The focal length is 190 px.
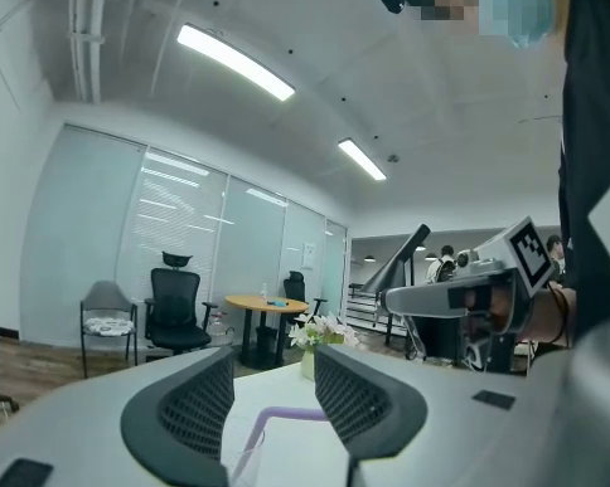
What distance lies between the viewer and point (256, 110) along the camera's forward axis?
104.42 inches

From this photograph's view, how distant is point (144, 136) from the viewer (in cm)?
163.1

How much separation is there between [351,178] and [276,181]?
90.13 inches

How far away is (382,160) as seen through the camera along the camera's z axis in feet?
12.294

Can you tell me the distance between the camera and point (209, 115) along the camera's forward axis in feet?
7.408

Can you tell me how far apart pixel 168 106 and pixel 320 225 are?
128.45 inches

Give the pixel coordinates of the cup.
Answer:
(241, 482)

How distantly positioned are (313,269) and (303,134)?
2.532 meters

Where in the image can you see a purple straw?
[293,417]

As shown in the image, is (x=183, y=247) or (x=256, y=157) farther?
(x=256, y=157)

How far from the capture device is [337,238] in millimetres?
4328

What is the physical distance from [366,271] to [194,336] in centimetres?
605.7

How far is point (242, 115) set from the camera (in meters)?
2.664

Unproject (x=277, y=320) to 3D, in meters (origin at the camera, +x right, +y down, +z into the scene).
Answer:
(-0.393, 1.176, 2.737)

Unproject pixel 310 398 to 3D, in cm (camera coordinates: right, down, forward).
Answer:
(2.7, 38.6, 39.4)

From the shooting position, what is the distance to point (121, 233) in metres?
1.458

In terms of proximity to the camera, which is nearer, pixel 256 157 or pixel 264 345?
pixel 264 345

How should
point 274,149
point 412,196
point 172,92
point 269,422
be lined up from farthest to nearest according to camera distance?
point 412,196, point 274,149, point 172,92, point 269,422

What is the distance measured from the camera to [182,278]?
1.716m
